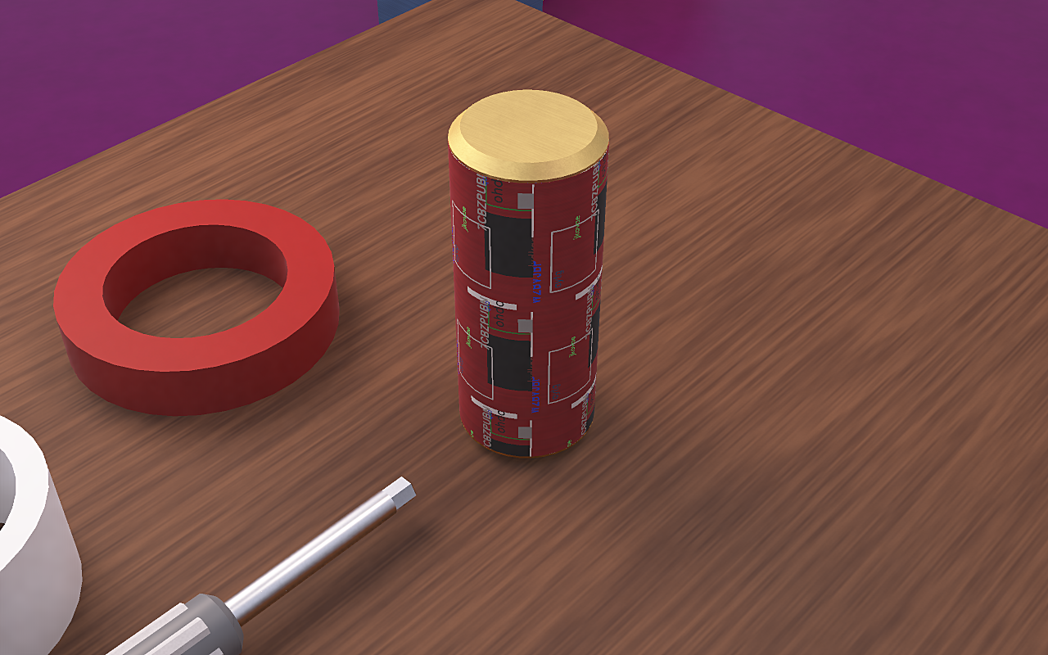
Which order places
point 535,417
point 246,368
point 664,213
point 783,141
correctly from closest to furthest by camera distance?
point 535,417, point 246,368, point 664,213, point 783,141

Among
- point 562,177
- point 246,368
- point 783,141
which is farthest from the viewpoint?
point 783,141

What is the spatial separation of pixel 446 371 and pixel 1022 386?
235mm

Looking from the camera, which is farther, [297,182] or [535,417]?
[297,182]

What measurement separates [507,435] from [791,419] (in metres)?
0.116

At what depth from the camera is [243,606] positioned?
0.409 meters

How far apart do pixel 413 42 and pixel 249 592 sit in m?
0.408

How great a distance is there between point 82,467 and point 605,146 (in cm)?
23.4

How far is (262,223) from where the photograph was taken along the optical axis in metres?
0.555

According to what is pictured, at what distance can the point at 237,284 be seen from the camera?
561mm

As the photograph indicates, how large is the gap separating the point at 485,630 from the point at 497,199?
14.4 centimetres

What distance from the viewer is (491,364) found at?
0.449m

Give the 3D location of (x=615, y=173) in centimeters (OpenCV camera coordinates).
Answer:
(4.6, -7.7, 62.9)

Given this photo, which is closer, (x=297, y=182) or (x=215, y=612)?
(x=215, y=612)

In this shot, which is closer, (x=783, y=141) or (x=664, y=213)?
(x=664, y=213)

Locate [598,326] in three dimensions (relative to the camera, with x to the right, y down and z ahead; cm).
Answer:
(2.7, 0.0, 46.0)

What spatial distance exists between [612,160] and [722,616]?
281 millimetres

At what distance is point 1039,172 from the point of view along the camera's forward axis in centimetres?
209.4

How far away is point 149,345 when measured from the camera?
19.44 inches

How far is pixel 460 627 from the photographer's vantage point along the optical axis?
42.3 centimetres

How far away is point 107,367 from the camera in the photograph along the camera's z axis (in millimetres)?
489

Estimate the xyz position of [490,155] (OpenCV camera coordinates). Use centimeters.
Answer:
(-1.0, -5.4, 39.7)

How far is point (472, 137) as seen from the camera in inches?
15.95
